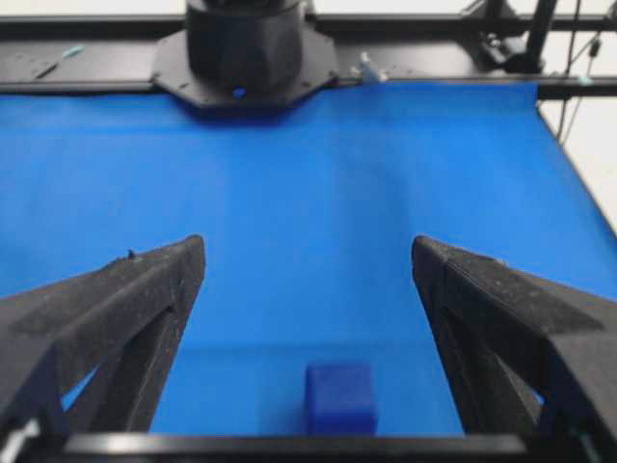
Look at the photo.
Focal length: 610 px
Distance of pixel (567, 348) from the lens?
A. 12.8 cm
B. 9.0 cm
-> B
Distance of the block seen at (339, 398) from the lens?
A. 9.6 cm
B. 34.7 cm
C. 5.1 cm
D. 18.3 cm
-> B
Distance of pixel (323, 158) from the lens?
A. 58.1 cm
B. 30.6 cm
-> A
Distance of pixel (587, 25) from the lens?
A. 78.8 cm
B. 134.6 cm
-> A
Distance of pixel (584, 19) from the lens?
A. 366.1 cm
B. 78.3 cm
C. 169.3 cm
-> B
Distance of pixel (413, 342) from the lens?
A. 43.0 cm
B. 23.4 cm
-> A
